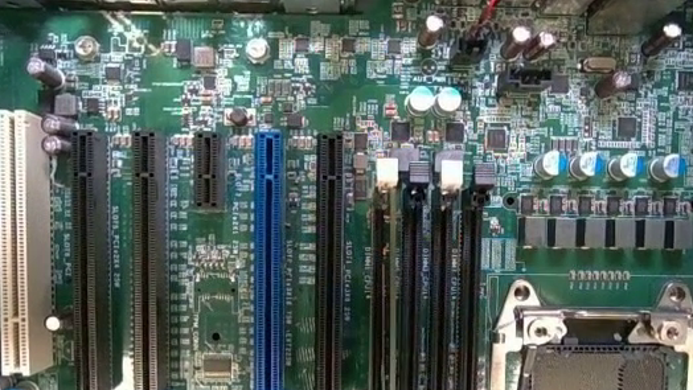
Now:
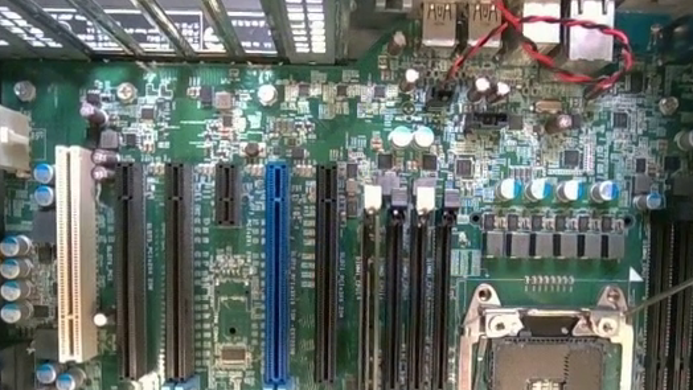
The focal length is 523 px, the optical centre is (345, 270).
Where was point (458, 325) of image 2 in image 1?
[489, 330]
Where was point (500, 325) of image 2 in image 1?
[541, 331]
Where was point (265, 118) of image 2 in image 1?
[255, 78]
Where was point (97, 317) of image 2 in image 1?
[49, 320]
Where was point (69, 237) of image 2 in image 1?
[13, 222]
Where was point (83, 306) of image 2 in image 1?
[32, 306]
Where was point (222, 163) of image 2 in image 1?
[202, 132]
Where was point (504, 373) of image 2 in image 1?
[545, 388]
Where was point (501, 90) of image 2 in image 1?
[545, 41]
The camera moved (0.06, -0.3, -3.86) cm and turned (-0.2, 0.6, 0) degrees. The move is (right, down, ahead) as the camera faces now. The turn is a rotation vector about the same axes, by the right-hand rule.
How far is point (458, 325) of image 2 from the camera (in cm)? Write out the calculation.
In image 1: (489, 330)
Lens distortion: small
Without the rotation = (489, 330) rotated by (0.2, -0.6, 0) degrees = (483, 328)
Disparity in x = 483 − 458 = 25 px
Pixels from centre = 483 − 345 = 138 px
Depth = (focal length × move right − pixels from centre × move ahead) / disparity = (523 × 0.06 − 138 × (-3.86)) / 25 = (31.38 − (-532.68)) / 25 = 564.06 / 25 = 22.6 cm
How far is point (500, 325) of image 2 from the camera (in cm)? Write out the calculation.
In image 1: (541, 331)
Lens distortion: small
Without the rotation = (541, 331) rotated by (0.2, -0.6, 0) degrees = (535, 329)
Disparity in x = 535 − 500 = 35 px
Pixels from centre = 535 − 345 = 190 px
Depth = (focal length × move right − pixels from centre × move ahead) / disparity = (523 × 0.06 − 190 × (-3.86)) / 35 = (31.38 − (-733.4)) / 35 = 764.78 / 35 = 21.9 cm
